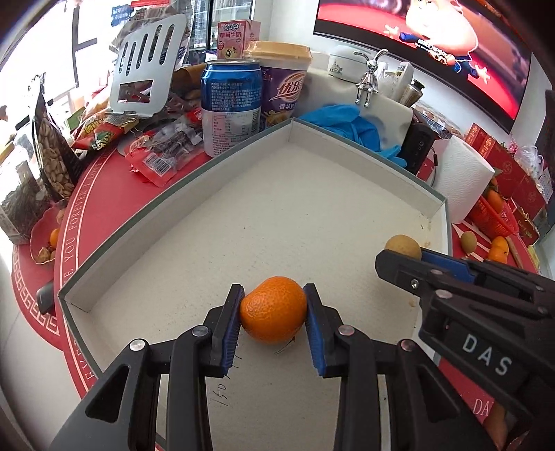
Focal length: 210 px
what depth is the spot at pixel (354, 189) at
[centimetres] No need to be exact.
21 centimetres
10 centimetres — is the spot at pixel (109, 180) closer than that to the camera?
No
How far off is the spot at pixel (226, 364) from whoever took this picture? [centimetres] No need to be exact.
7 centimetres
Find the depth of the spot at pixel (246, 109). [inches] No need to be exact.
7 inches
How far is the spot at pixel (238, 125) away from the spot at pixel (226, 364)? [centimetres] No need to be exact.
20 centimetres
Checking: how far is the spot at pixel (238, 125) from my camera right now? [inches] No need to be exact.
7 inches
